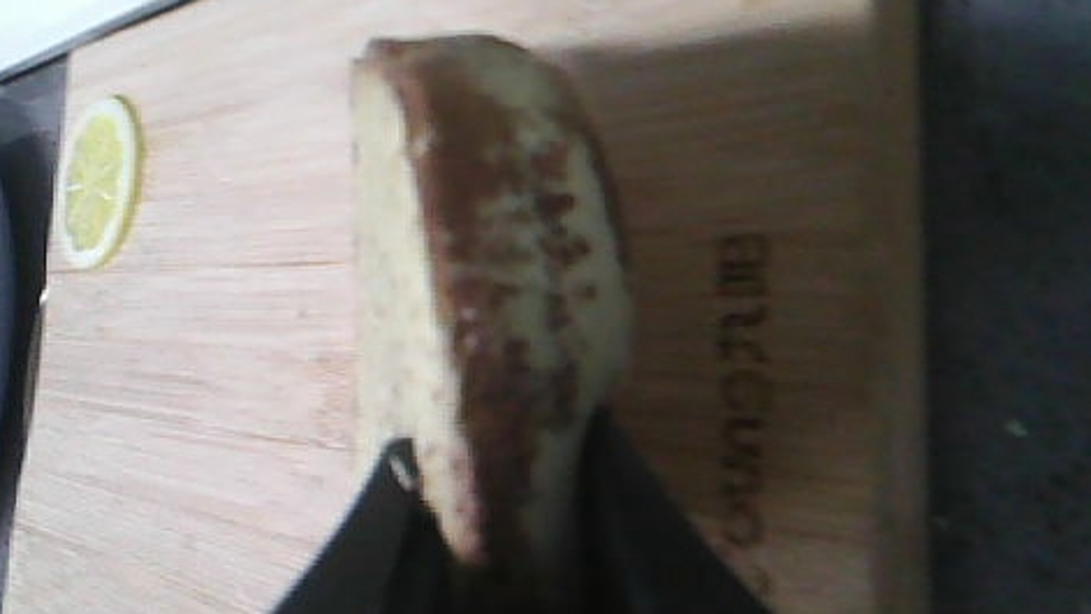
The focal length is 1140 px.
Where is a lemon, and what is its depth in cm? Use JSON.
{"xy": [105, 151], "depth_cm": 38.3}
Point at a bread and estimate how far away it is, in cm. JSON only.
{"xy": [496, 316], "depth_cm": 9.1}
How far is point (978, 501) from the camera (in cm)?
17.4
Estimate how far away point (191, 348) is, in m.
0.328
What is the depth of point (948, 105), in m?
0.188
